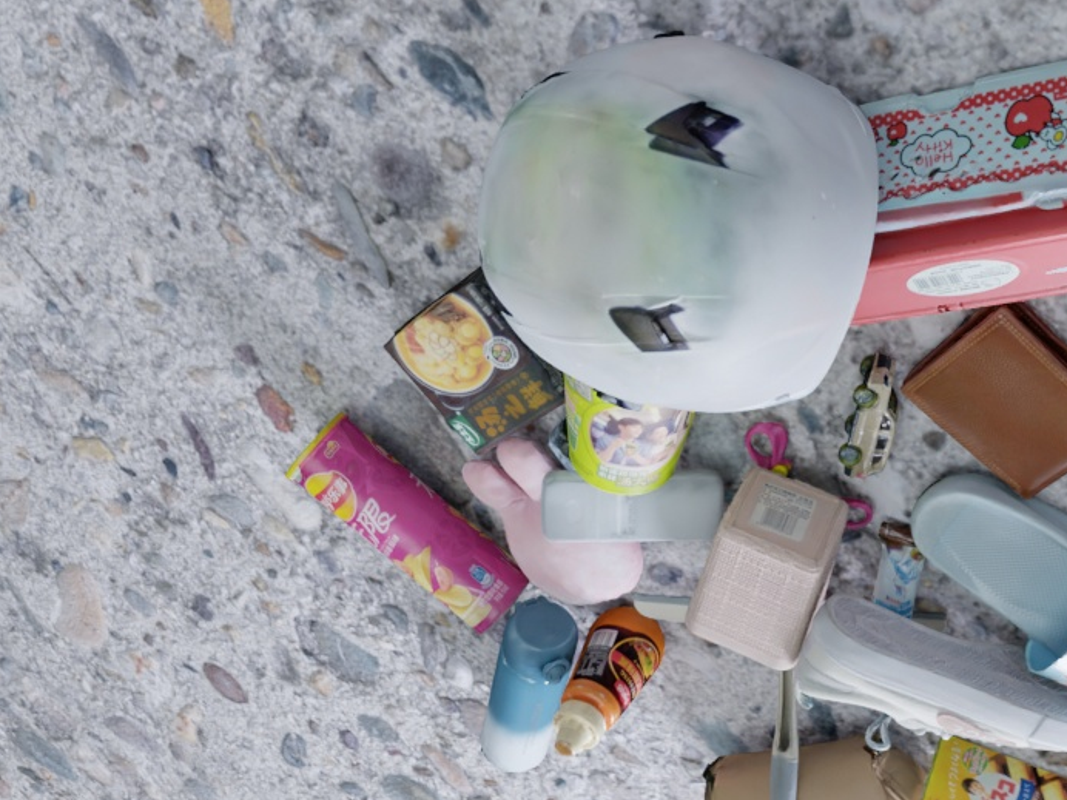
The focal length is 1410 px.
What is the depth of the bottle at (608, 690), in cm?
114.4
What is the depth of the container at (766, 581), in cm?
102.7
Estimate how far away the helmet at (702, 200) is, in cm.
81.9
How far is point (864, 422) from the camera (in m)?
0.940
